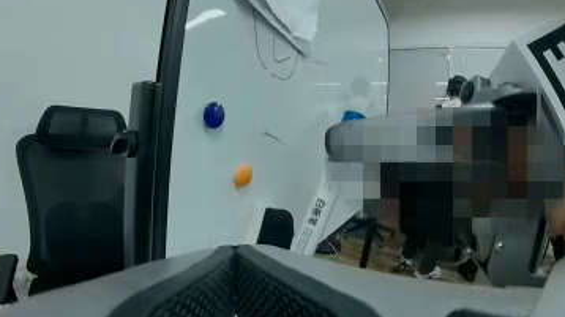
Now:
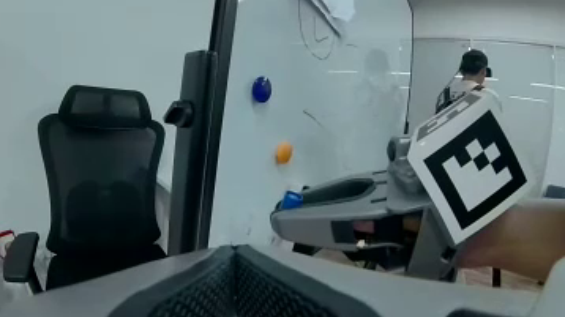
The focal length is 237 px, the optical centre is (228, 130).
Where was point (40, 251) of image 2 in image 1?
[20, 273]
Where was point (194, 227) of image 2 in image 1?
[146, 255]
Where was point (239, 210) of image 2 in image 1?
[196, 235]
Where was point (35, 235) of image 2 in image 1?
[14, 257]
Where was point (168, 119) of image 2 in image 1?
[114, 149]
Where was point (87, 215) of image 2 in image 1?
[66, 236]
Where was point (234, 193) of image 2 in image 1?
[189, 218]
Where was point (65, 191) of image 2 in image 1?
[44, 212]
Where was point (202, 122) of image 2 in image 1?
[148, 151]
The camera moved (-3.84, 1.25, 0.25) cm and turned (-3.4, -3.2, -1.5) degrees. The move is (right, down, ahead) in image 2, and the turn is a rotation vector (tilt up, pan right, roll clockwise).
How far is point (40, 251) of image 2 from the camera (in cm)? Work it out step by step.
In image 1: (20, 273)
Lens distortion: too large to triangulate
Depth by eye ~ 87.0 cm
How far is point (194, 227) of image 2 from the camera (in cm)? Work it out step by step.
In image 1: (146, 255)
Lens distortion: too large to triangulate
Depth by eye ~ 22.3 cm
